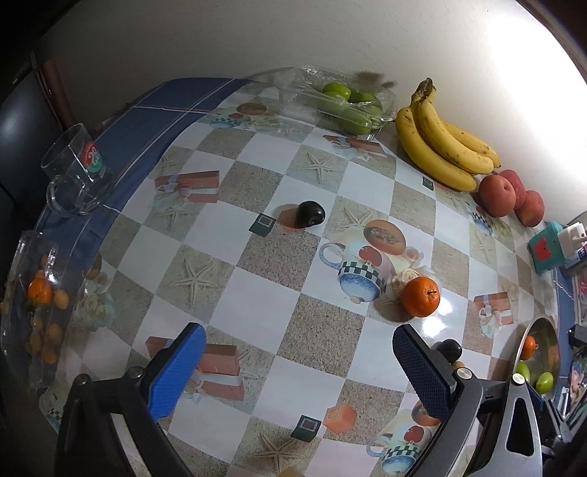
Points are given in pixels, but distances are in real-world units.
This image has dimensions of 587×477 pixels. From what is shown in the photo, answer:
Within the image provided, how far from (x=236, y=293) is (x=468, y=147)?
0.404 m

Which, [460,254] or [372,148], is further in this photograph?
[372,148]

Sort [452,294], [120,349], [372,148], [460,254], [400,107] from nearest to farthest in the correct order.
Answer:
[120,349] → [452,294] → [460,254] → [372,148] → [400,107]

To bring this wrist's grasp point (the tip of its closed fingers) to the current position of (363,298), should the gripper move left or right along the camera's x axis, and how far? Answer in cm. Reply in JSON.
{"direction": "right", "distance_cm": 6.4}

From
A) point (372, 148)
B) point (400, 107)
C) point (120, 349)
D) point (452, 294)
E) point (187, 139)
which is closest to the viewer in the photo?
point (120, 349)

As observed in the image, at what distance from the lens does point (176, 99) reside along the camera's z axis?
332mm

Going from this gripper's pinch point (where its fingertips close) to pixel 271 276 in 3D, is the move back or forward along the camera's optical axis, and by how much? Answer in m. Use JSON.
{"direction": "forward", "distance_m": 0.081}

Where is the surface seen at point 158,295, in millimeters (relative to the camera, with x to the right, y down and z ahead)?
(-138, 37, 192)

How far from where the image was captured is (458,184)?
0.877 ft

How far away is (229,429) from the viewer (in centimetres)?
15.1

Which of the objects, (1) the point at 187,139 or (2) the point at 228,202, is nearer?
(2) the point at 228,202

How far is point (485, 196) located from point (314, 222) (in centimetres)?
30.4

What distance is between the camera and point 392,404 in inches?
6.69

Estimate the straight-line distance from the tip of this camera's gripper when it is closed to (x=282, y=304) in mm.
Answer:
73

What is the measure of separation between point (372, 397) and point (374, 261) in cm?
13.7

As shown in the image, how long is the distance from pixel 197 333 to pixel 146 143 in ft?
1.148

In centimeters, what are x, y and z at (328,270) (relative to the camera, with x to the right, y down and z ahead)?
(3.0, 1.2, 21.8)

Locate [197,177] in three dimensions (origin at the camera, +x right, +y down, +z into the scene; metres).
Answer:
(-0.124, -0.101, 0.247)

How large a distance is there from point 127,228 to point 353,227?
269 millimetres

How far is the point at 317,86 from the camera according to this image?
0.321 meters

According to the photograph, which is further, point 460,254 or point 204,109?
point 204,109

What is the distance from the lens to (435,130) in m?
0.242

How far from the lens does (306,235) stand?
0.753 ft

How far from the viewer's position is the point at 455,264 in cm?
23.3

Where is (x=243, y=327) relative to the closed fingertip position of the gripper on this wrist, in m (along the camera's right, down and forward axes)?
(-0.047, 0.026, 0.060)

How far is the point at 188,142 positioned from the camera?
10.46 inches

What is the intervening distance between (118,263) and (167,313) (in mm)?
94
